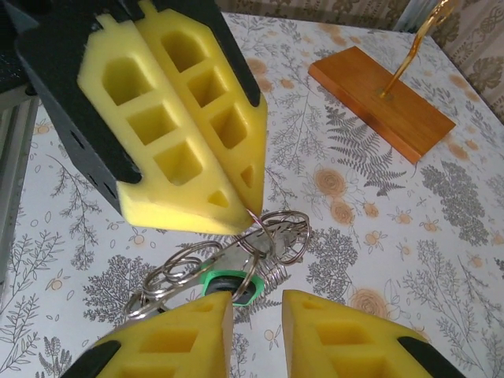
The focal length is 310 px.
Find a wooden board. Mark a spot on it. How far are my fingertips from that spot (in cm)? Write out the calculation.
Where the fingertips would meet: pixel (258, 305), depth ≈ 9.3 cm
Wooden board: pixel (406, 121), depth ≈ 44.3 cm
Forward = object depth − fingertip depth = 44.3 − 9.3 = 35.0 cm
Right of the fingertips ≈ 22.0 cm
Down from the fingertips ≈ -13.3 cm
Distance = √(forward² + right² + down²) = √(35.0² + 22.0² + (-13.3)²) = 43.4 cm
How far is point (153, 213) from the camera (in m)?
0.081
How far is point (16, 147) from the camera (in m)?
0.307
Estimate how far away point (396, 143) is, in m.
0.427
